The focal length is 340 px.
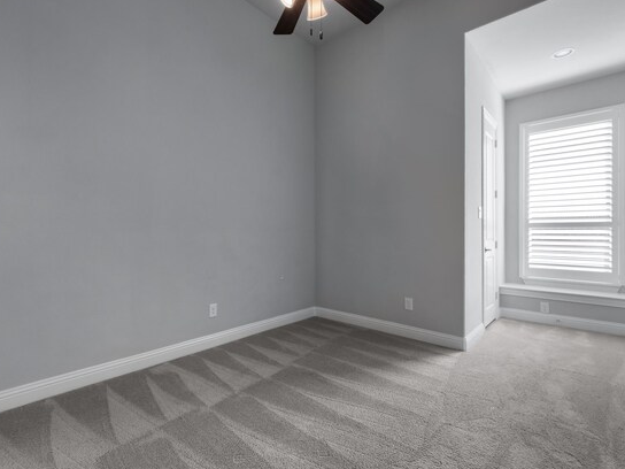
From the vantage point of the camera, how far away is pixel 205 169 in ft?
9.82

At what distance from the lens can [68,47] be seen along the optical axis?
2.19 m

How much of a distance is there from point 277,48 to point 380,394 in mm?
3512

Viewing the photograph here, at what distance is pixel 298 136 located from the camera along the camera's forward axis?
3.97m

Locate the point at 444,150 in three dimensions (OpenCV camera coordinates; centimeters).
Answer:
(121, -78, 319)

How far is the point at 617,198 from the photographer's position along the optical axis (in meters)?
3.85

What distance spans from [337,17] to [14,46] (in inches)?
113

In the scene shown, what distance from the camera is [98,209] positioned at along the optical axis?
7.69 feet

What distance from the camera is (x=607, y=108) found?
389 centimetres

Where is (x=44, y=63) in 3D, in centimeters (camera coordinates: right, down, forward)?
(-173, -110, 208)

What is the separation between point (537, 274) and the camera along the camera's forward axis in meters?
4.37

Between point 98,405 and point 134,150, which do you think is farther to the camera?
point 134,150

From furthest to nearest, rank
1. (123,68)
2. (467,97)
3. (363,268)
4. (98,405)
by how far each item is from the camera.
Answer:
(363,268) → (467,97) → (123,68) → (98,405)

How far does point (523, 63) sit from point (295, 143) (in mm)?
2503

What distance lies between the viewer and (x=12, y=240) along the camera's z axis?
1979 mm

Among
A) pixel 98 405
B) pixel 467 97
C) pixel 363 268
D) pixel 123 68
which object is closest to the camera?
pixel 98 405

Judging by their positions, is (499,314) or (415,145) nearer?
(415,145)

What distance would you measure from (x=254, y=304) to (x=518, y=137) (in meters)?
3.91

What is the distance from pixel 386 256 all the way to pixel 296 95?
2.12 m

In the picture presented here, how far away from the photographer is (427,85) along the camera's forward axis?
3283 mm

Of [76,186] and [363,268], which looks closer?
[76,186]

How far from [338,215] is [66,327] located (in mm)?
2801

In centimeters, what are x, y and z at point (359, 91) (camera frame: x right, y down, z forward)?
(51, -159, 379)
